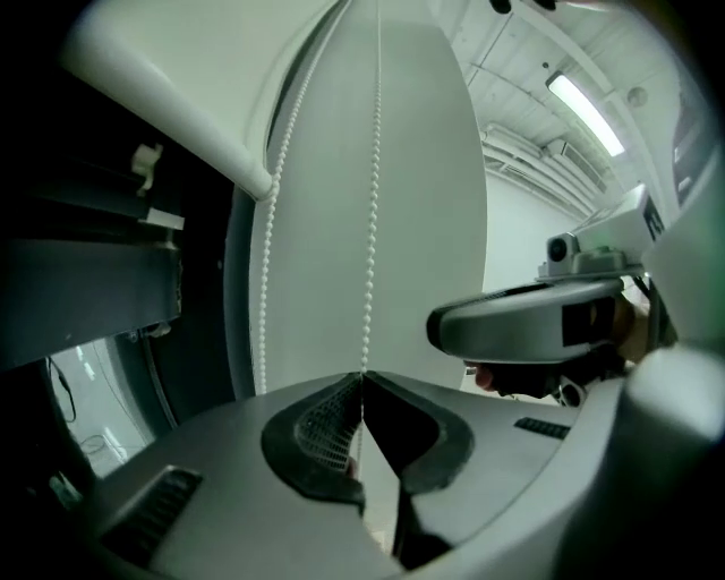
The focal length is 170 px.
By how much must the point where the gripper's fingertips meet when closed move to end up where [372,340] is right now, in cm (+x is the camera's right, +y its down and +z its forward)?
(0.1, -0.5, 4.7)

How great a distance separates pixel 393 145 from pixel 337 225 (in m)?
0.101

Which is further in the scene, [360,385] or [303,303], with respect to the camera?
[303,303]

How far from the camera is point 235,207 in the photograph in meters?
0.114

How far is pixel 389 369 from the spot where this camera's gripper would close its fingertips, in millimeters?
60

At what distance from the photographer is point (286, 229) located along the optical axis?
0.489ft

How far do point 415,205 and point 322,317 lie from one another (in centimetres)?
13.5

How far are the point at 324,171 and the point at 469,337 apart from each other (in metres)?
0.176

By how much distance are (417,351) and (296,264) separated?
0.143 meters

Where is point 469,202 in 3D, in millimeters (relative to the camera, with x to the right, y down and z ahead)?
(104, -86, 141)

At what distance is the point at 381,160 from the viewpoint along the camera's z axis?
14.1 centimetres

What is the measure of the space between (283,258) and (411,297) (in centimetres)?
12.5

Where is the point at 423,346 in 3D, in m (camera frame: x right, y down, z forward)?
(0.058, 0.055, 0.156)

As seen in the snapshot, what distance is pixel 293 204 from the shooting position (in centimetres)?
14.7

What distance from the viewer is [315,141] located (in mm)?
140

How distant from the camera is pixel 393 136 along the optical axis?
0.449 ft

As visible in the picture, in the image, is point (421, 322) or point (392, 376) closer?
point (392, 376)

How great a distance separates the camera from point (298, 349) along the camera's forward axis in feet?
0.527

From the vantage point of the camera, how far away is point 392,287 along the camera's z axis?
0.498ft

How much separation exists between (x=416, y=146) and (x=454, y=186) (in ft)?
0.182

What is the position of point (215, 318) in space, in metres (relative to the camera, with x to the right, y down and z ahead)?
(-0.125, 0.025, 0.118)

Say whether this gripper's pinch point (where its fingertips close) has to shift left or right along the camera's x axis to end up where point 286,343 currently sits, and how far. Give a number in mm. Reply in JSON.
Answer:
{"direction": "left", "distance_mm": 86}

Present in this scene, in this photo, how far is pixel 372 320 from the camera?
0.155m

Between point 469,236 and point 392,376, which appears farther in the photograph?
point 469,236

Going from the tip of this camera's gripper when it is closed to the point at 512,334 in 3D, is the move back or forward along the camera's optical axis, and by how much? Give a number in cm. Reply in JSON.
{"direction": "back", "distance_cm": 5.5}
